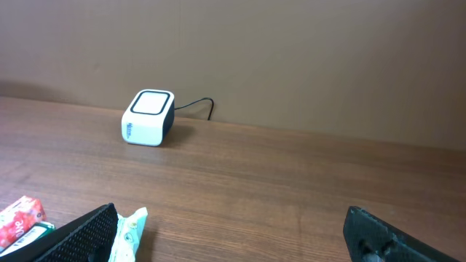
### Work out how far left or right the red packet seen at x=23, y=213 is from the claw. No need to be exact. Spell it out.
Left by nine inches

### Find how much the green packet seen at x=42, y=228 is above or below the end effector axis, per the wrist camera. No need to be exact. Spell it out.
Down by five inches

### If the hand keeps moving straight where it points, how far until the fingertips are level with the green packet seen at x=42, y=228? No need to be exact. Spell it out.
Five inches

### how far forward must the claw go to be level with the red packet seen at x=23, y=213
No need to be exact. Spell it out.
Five inches

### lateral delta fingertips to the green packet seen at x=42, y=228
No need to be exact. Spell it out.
Left by eight inches

